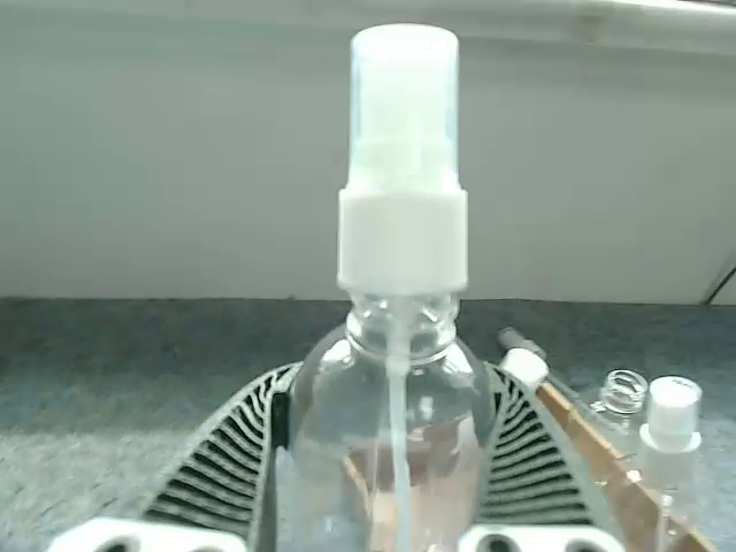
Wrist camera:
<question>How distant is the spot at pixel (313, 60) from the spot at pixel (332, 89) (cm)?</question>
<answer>~2.5 cm</answer>
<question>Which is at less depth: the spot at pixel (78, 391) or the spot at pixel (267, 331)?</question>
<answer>That's the spot at pixel (78, 391).</answer>
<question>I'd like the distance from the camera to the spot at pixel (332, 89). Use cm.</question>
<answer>40.4 cm or so.</answer>
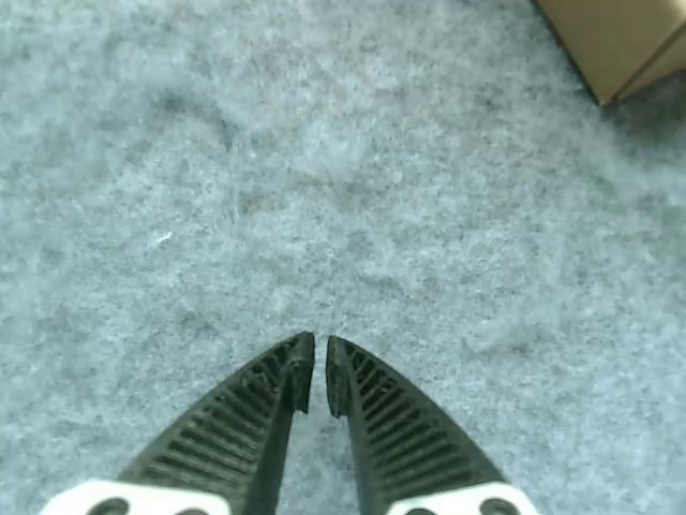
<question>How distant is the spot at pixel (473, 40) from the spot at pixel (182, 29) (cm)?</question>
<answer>~9.1 cm</answer>
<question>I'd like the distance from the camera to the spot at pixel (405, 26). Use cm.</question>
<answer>15.0 cm or so.</answer>
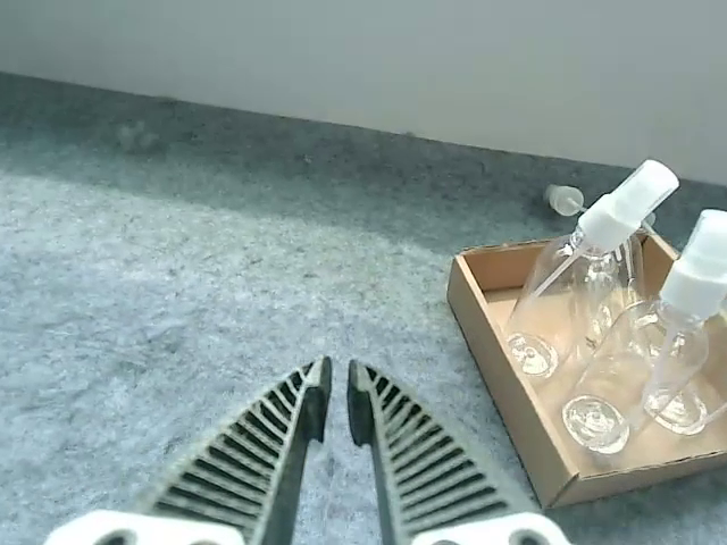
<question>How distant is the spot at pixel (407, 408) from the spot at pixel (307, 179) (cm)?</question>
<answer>~36.3 cm</answer>
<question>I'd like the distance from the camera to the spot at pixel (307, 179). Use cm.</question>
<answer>44.5 cm or so.</answer>
